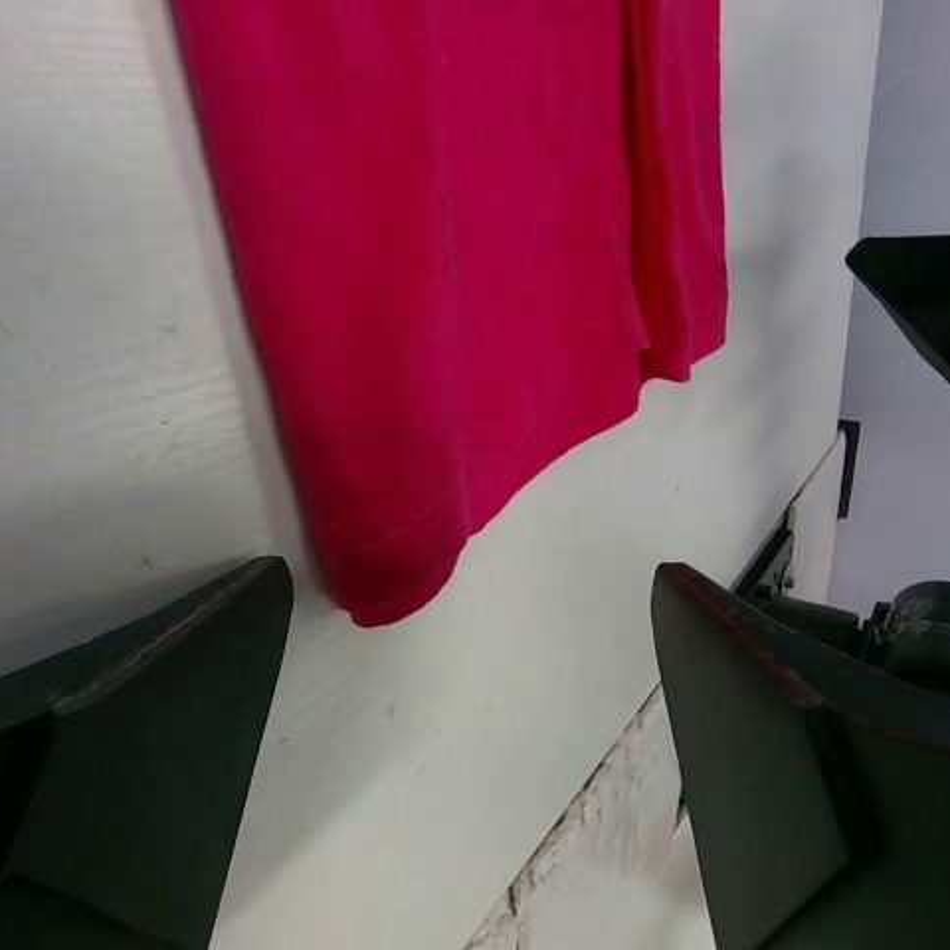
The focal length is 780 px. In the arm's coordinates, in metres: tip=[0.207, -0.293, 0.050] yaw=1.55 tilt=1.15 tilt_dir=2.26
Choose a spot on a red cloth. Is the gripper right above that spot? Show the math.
Red cloth: pixel (472, 206)
Where the gripper would land: (388, 557)
Gap right in the image ≈ 0.042 m
Gap up in the image ≈ 0.072 m
Image right, in the arm's axes = (cos(yaw), sin(yaw)) = (cos(1.55), sin(1.55)) = (0.021, 1.000)
Image up, in the arm's axes = (-sin(yaw), cos(yaw)) = (-1.000, 0.021)
Move = gap right · image right + gap up · image up = 0.042 · (0.021, 1.000) + 0.072 · (-1.000, 0.021) = (-0.071, 0.044) m
New position = tip + move = (0.207, -0.293) + (-0.071, 0.044) = (0.136, -0.249) m
Length of the move = √((-0.071)² + 0.044²) = 0.084 m
Lined up (within 0.02 m)? 0.084 ≥ 0.02, so no
